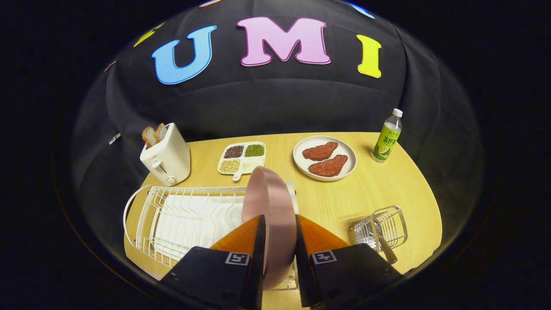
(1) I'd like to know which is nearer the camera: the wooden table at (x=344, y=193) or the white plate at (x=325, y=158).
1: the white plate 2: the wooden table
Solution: 2
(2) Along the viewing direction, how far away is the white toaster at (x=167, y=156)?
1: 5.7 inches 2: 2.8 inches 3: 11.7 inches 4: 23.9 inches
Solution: 3
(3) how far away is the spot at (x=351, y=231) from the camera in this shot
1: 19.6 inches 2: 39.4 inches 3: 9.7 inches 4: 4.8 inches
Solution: 3
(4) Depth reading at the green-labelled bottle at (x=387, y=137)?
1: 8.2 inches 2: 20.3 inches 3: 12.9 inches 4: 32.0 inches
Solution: 3
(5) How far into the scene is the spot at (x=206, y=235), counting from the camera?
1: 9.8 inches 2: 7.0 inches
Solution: 1
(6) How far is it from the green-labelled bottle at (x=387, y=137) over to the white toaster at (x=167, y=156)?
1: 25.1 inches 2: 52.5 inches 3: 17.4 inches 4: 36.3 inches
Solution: 1
